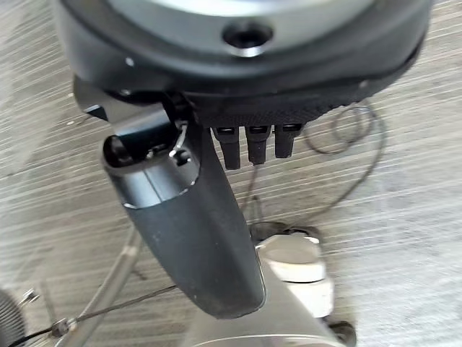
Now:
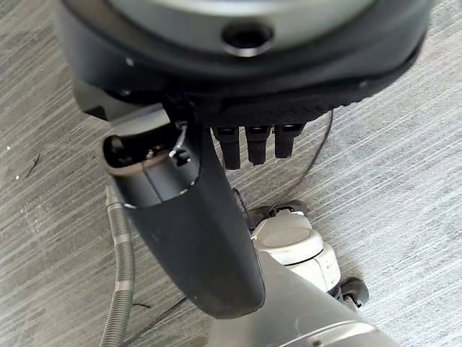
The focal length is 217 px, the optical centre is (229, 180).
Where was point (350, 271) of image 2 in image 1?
[345, 315]
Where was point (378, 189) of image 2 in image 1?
[402, 244]
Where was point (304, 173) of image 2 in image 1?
[332, 204]
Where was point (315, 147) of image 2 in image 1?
[351, 182]
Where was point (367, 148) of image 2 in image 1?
[404, 200]
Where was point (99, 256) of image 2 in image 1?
[116, 217]
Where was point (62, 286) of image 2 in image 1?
[76, 232]
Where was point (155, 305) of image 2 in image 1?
[150, 279]
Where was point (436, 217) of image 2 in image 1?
[451, 292]
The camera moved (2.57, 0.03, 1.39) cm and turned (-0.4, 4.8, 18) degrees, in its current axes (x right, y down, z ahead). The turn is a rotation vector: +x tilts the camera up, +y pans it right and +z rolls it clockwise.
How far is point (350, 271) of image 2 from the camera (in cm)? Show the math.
In image 1: (345, 315)
Lens distortion: small
Corrected for the turn = (345, 315) rotated by (0.4, -4.8, -18) degrees = (356, 269)
Shift in x = 356 - 350 = 6 px, too small to triangulate
Depth by eye ~ 57.7 cm
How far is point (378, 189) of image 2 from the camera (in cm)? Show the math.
In image 1: (402, 244)
Lens distortion: small
Corrected for the turn = (402, 244) rotated by (0.4, -4.8, -18) degrees = (384, 188)
Shift in x = 384 - 378 = 6 px, too small to triangulate
Depth by eye ~ 55.5 cm
